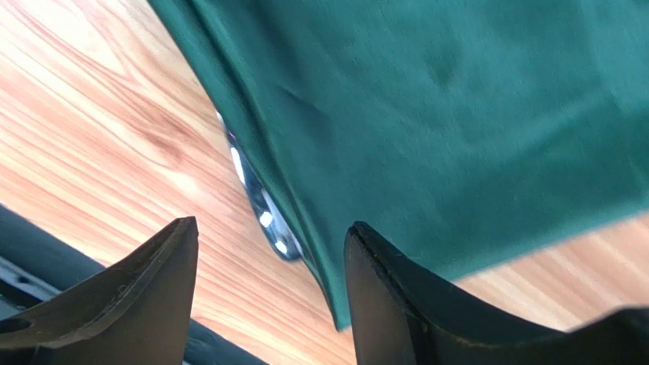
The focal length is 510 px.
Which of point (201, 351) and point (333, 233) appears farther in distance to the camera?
point (201, 351)

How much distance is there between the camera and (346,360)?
23.2 cm

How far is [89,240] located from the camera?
19.0 centimetres

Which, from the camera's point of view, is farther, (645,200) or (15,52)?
(645,200)

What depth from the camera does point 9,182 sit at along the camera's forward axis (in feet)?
0.575

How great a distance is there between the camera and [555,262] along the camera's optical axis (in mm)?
219

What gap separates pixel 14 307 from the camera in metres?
0.199

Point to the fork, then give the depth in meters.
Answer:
[255,199], 0.188 meters

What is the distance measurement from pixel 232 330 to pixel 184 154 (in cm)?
8.5

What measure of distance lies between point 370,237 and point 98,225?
115mm

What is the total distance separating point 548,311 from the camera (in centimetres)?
23.0

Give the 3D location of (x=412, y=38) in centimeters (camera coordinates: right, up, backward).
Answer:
(2.9, 4.8, -17.0)

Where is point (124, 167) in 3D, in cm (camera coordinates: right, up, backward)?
(-7.3, 0.5, -17.8)

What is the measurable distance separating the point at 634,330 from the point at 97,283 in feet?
0.279

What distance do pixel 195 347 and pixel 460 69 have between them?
0.159 m

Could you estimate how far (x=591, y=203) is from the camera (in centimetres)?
20.5

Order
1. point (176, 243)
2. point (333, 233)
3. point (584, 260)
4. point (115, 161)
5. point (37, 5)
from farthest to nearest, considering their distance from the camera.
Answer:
1. point (584, 260)
2. point (333, 233)
3. point (115, 161)
4. point (37, 5)
5. point (176, 243)

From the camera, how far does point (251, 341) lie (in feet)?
0.726
